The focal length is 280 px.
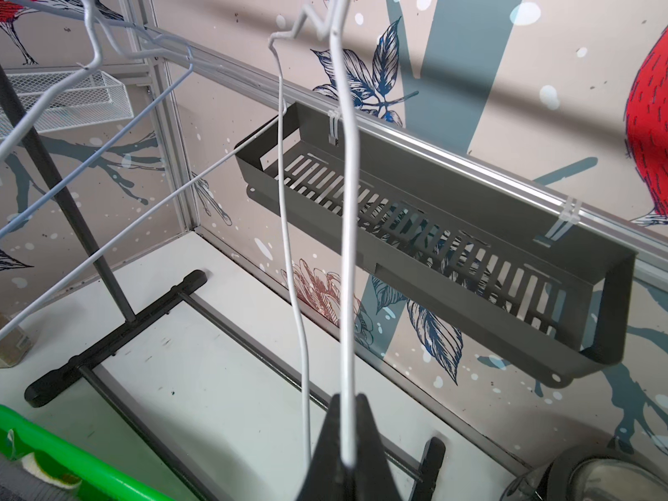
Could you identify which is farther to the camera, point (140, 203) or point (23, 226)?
point (140, 203)

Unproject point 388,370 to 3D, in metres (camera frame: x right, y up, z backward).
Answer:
(0.118, -0.236, -0.589)

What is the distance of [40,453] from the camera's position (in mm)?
345

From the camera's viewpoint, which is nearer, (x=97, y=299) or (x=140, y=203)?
(x=97, y=299)

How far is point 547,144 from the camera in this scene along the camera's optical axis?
0.289 meters

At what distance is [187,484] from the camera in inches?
16.04

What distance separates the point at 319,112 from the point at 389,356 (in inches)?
18.35

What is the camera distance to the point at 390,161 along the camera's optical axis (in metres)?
0.343

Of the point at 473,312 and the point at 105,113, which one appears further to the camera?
the point at 105,113

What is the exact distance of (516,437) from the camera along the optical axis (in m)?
0.491

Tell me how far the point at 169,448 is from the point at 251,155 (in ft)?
1.407

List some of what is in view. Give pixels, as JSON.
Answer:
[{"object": "white hanger", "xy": [347, 260]}]

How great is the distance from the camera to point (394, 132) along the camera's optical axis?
1.101 ft

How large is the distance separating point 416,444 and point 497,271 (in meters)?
0.353

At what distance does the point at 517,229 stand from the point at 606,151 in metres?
0.105

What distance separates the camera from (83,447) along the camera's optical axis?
434 millimetres

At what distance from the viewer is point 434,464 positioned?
44.8 centimetres

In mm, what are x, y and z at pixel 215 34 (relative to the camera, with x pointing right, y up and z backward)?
(-199, 340, -482)
